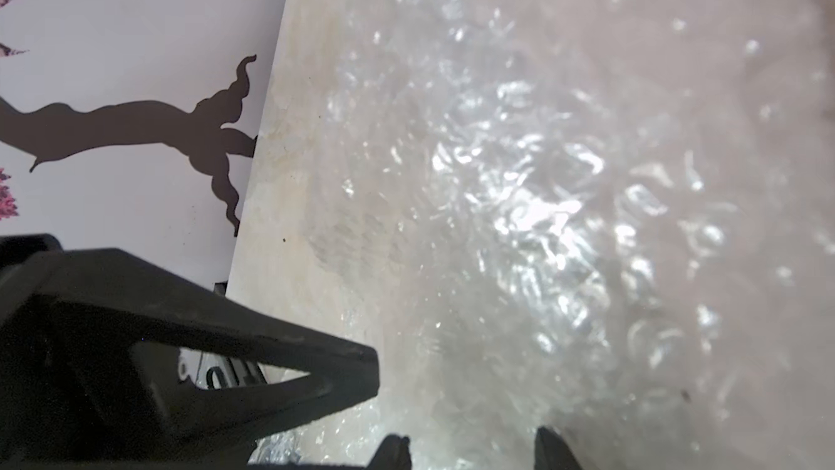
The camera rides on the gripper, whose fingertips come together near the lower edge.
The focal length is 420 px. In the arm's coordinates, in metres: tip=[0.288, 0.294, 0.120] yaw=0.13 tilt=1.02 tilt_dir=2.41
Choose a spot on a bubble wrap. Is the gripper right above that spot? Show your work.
Bubble wrap: at (755, 432)
Going straight down, the gripper lands at: (670, 406)
Error right in the image ≈ 0.029 m
Error up in the image ≈ -0.005 m
Image right, in the arm's axes = (cos(yaw), sin(yaw)) = (cos(0.13), sin(0.13)) = (0.992, 0.130)
Image up, in the arm's axes = (-sin(yaw), cos(yaw)) = (-0.130, 0.992)
Move = error right × image right + error up × image up = 0.029 × (0.992, 0.130) + (-0.005) × (-0.130, 0.992) = (0.029, -0.001) m
Goal = tip + move = (0.288, 0.294) + (0.029, -0.001) = (0.317, 0.293) m
Length of the move = √(0.029² + (-0.001)²) = 0.029 m
Lined up (within 0.02 m)? 0.029 ≥ 0.02, so no
